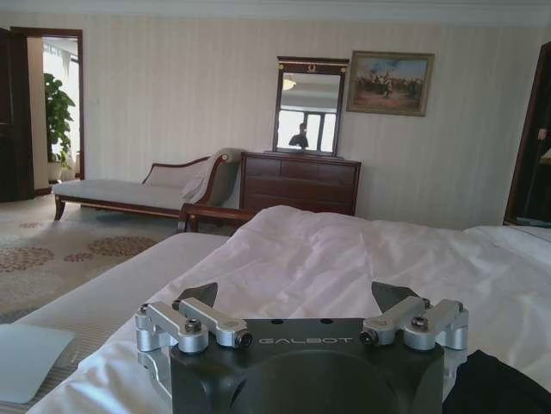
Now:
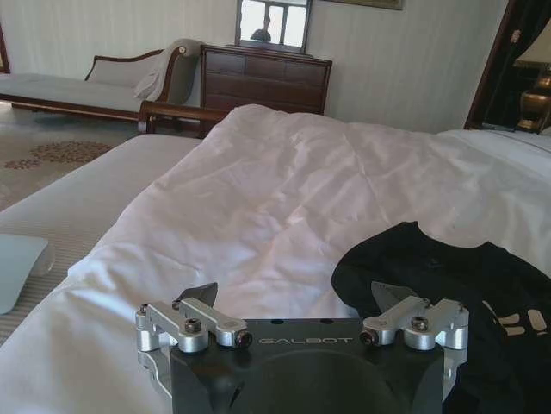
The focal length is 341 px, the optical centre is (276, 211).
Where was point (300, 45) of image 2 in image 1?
[331, 148]
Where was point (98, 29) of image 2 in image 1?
[158, 142]
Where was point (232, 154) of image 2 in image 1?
[247, 256]
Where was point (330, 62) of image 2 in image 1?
[359, 163]
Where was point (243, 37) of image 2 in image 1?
[280, 144]
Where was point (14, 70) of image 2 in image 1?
[87, 176]
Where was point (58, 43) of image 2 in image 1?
[125, 154]
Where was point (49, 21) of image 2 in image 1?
[120, 138]
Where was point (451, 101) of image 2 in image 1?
[486, 195]
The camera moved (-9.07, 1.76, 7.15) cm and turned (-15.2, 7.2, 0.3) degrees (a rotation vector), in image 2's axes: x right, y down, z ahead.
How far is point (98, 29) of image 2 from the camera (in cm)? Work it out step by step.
Match in image 1: (158, 142)
Lens distortion: small
With the camera's turn undone = (158, 142) rotated by (15.2, -7.2, -0.3) degrees = (92, 33)
Parallax in x = 92 − 98 = -6 px, too small to triangulate
Estimated depth ≈ 326.1 cm
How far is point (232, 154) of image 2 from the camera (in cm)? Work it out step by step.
Match in image 1: (247, 256)
Lens distortion: small
With the camera's turn undone = (247, 256) rotated by (15.2, -7.2, -0.3) degrees = (203, 165)
Parallax in x = 203 − 232 = -29 px
Pixels from centre = 203 − 276 = -73 px
Depth = (focal length × move right − pixels from centre × move ahead) ÷ parallax = (341 × (-9.07) − (-73) × 7.15) ÷ (-29) = (-3092.87 − (-521.95)) ÷ (-29) = -2570.92 ÷ (-29) = 88.7 cm
